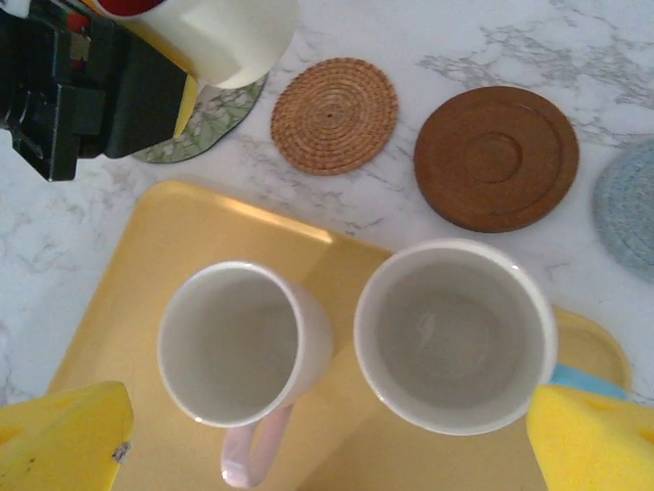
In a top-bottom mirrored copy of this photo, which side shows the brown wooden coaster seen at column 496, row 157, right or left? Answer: Right.
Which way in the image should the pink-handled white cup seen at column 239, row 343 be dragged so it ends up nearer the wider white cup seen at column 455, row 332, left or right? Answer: Right.
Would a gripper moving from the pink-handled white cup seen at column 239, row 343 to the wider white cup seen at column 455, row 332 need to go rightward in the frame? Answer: Yes.
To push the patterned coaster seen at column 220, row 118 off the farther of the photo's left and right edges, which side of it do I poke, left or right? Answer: Left.
